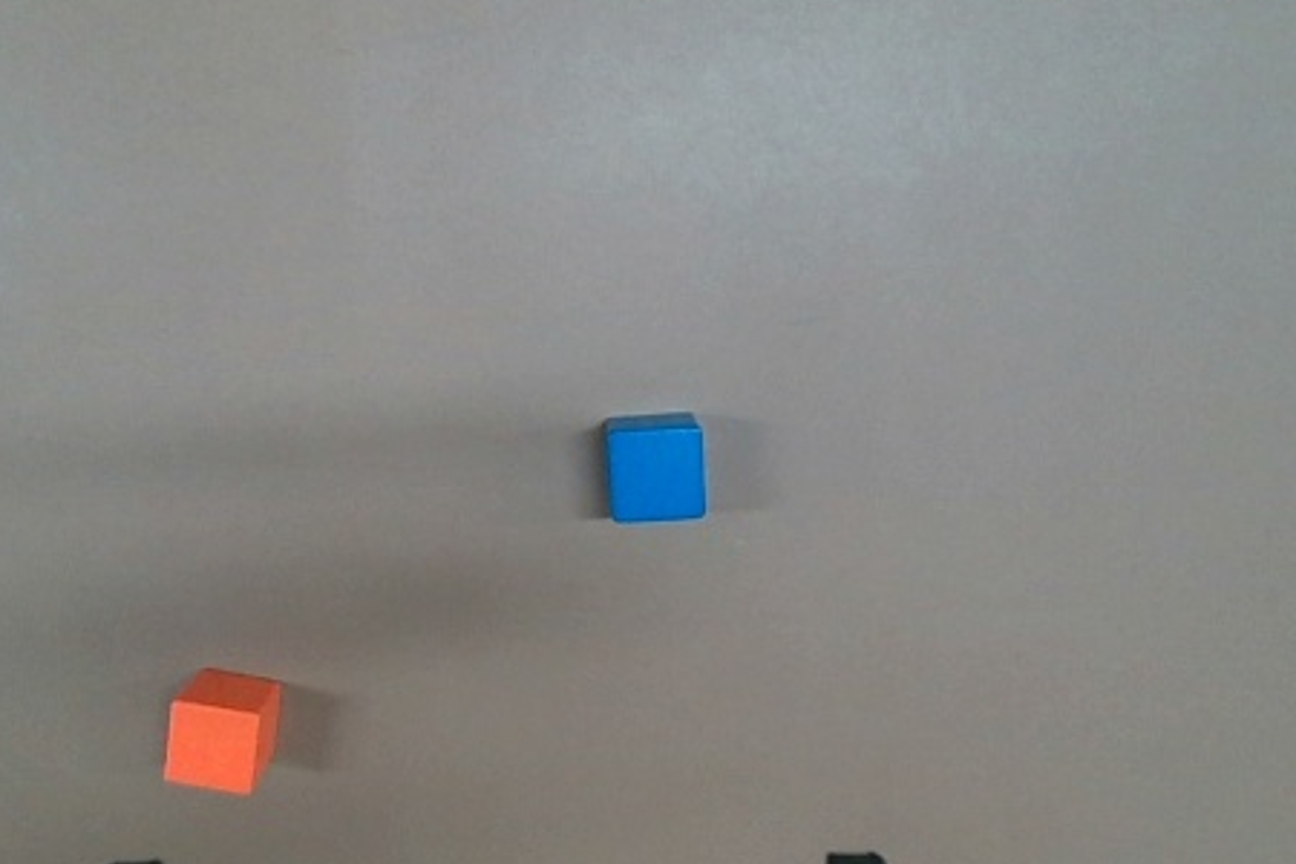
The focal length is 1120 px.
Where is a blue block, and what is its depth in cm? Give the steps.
Pixel: (658, 450)
Opposite edges: (652, 415), (660, 518)
Size in the image = √((660 - 652)² + (518 - 415)²) = 103 px
True size ≈ 5.5 cm
Depth = focal length · true size / size in the image = 1120 · 5.5 / 103 = 59.8 cm
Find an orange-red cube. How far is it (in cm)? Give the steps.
Pixel: (223, 721)
Opposite edges: (213, 786), (232, 673)
Size in the image = √((232 - 213)² + (786 - 673)²) = 115 px
True size ≈ 6.5 cm
Depth = focal length · true size / size in the image = 1120 · 6.5 / 115 = 63.3 cm
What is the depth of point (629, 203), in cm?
60.1
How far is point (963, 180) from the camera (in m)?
0.594
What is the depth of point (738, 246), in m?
0.604
